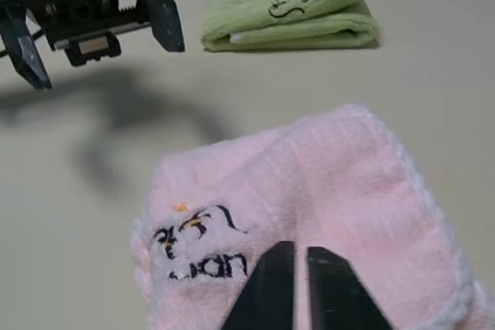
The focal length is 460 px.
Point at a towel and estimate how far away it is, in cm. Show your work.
Location: (262, 7)
Endpoints: (207, 8), (364, 5)
Size in pixels = sqrt((364 - 207)**2 + (8 - 5)**2) = 157 px
Real size ~ 16.0 cm
Depth = focal length * real size / size in pixels = 460 * 16.0 / 157 = 46.9 cm
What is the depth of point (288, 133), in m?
0.24
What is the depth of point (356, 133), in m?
0.22
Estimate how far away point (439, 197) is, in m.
0.28
